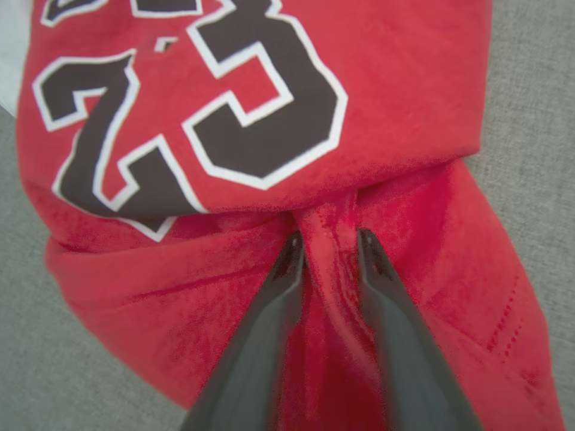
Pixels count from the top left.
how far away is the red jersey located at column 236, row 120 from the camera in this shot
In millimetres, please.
The camera sees the red jersey located at column 236, row 120 at a depth of 83 millimetres.
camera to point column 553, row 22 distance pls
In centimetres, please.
Point column 553, row 22 sits 12.0 centimetres from the camera.
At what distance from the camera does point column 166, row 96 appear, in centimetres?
The camera sees point column 166, row 96 at a depth of 8.7 centimetres.
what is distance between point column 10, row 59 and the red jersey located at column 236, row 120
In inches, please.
A straight line from point column 10, row 59 to the red jersey located at column 236, row 120 would be 6.8 inches long.
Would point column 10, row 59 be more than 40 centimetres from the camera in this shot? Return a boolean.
False
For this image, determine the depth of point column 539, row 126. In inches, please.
The depth of point column 539, row 126 is 4.3 inches.
